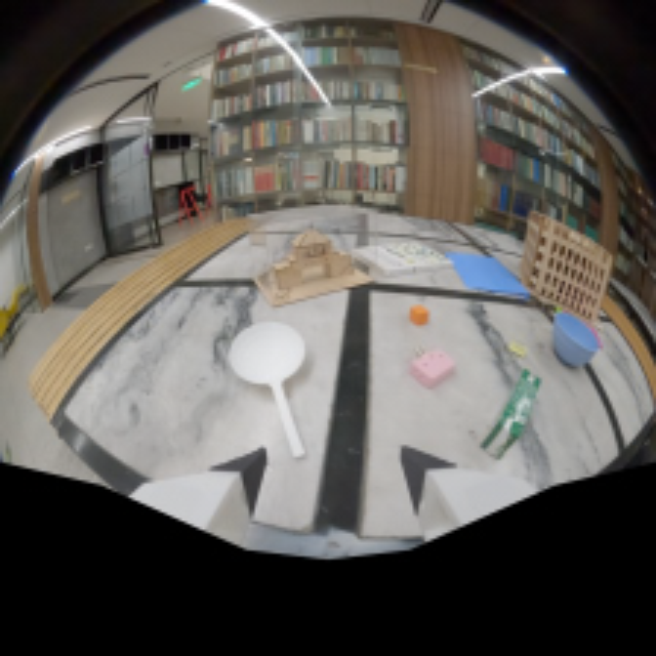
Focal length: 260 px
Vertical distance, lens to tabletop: 27.6 centimetres.
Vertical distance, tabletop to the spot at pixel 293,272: 4.3 centimetres.
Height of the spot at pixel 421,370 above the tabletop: 2.0 centimetres.
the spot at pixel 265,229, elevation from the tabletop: 16.6 centimetres.
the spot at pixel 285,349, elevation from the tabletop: 2.3 centimetres.
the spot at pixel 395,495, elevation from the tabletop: 0.0 centimetres.
